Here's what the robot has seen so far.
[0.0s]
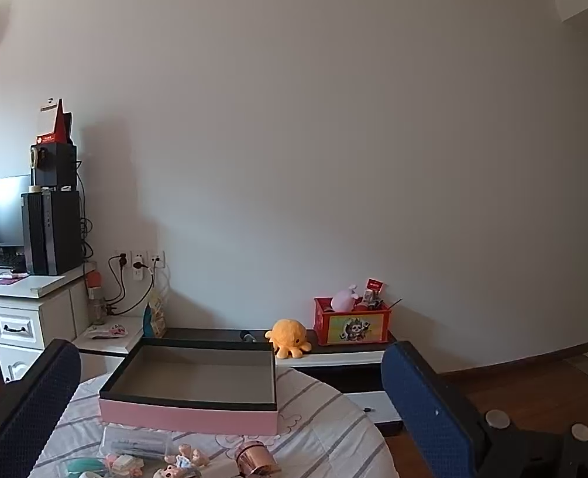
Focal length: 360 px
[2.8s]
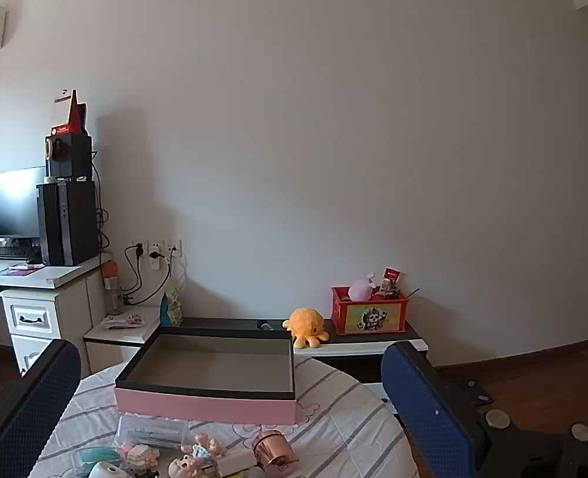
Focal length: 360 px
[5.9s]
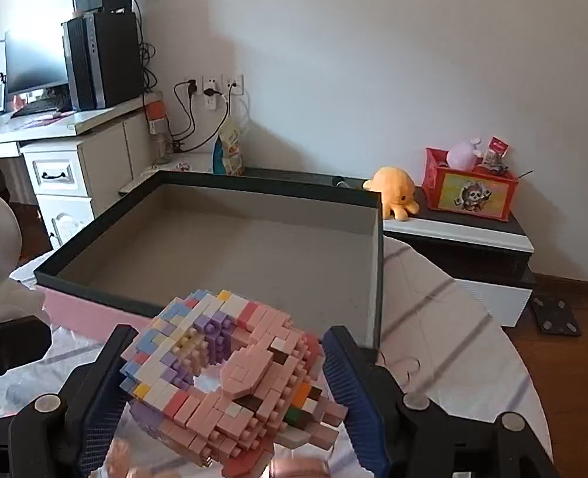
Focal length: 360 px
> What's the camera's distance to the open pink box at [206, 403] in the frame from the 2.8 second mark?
49 cm
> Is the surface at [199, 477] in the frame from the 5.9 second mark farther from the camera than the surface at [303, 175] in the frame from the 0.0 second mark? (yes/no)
No
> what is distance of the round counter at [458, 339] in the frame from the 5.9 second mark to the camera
29 cm
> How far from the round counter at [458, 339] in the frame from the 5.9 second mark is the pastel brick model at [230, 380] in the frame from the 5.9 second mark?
26 cm
